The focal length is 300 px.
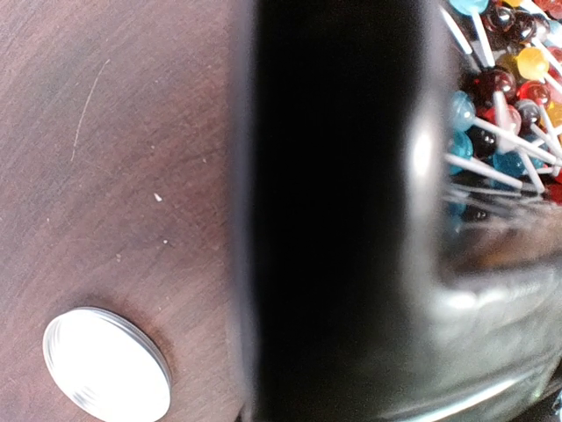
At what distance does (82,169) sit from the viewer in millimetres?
125

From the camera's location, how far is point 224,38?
0.397 ft

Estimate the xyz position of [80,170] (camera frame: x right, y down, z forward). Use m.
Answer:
(-0.107, -0.026, 0.125)

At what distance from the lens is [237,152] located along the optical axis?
13.2 centimetres

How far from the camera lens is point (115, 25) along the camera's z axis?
113 millimetres

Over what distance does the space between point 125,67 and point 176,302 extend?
123 millimetres

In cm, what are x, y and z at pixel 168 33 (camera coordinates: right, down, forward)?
(-5.9, -9.1, 11.8)

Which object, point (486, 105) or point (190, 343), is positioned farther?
point (190, 343)

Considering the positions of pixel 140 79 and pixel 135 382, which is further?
pixel 135 382

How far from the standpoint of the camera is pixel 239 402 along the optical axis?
15.7cm

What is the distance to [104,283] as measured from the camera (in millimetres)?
137

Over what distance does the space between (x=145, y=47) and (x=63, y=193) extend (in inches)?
3.41

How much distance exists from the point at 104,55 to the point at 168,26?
0.04 meters

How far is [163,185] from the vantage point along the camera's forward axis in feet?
0.43

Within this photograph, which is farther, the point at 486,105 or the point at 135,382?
the point at 135,382

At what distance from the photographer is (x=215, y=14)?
11.8cm

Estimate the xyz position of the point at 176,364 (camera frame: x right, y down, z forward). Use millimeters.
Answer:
(-64, 83, 149)

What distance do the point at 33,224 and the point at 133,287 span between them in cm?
7.4

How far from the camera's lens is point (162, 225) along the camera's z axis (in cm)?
13.4

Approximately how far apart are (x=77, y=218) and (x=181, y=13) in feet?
0.39

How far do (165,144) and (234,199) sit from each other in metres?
0.04
